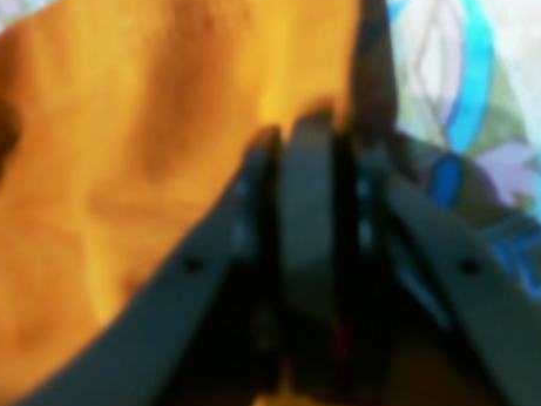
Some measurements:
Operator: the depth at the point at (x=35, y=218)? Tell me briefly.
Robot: Seen from the camera, the point at (x=35, y=218) lies at a depth of 16.1 centimeters.
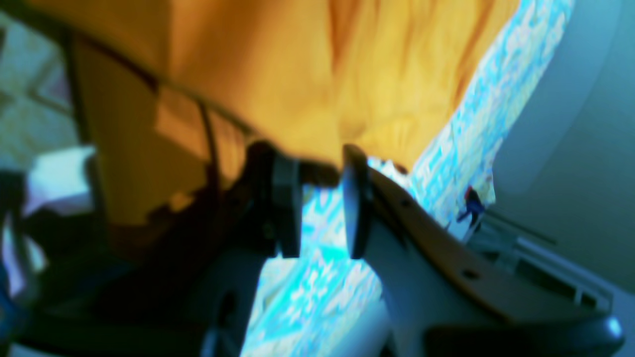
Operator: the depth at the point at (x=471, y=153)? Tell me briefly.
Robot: Seen from the camera, the point at (x=471, y=153) lies at a depth of 41.8 centimeters.
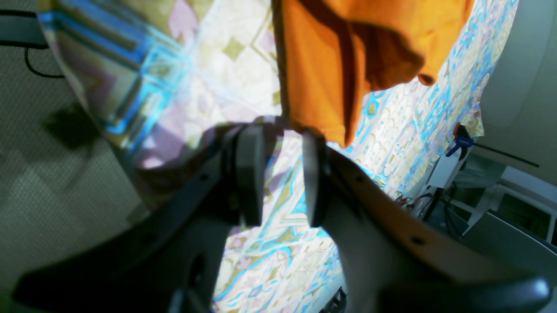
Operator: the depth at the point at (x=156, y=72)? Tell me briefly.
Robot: Seen from the camera, the point at (x=156, y=72) lies at a depth of 7.9 centimeters.
